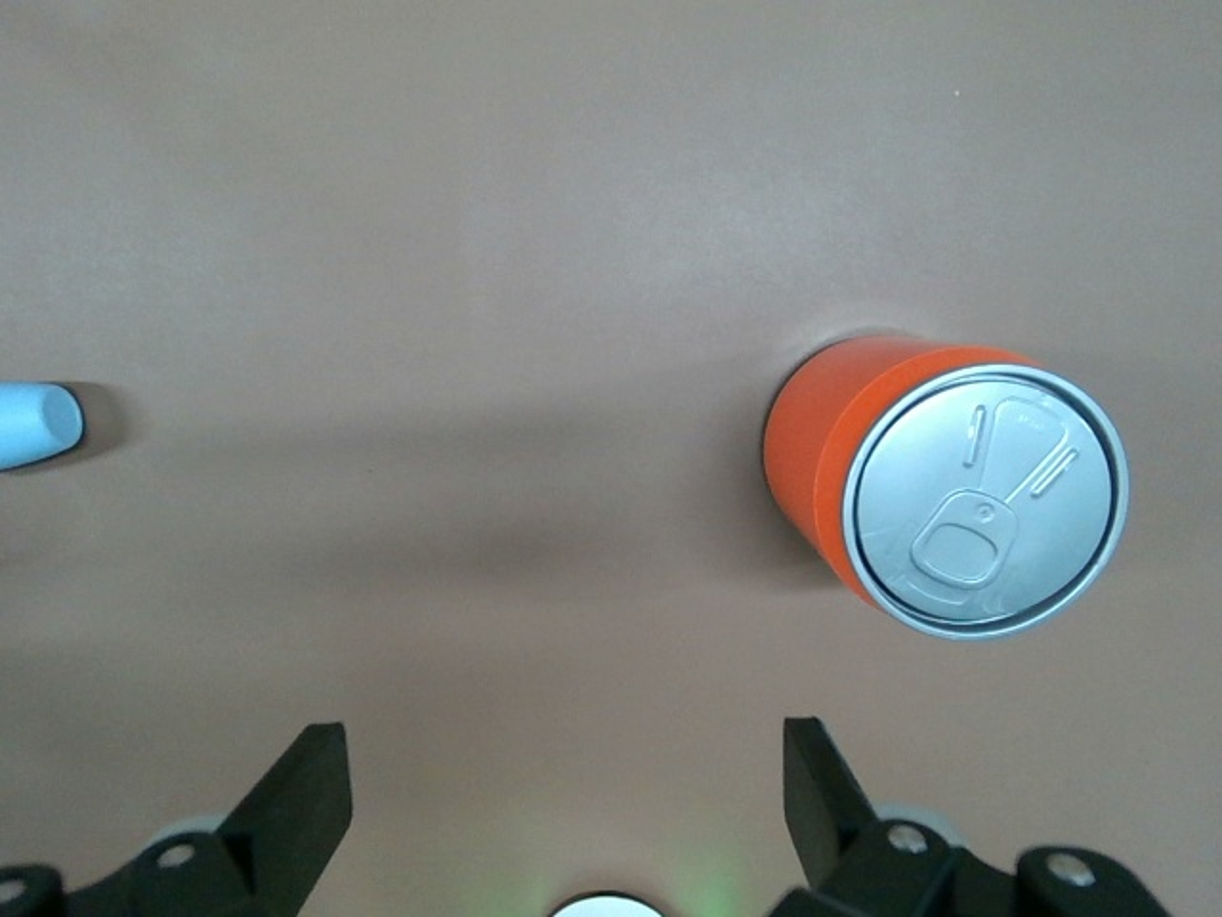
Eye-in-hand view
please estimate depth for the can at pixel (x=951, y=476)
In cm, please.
42.2
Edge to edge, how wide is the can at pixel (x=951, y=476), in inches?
6.5
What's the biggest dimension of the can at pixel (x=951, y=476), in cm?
24.4
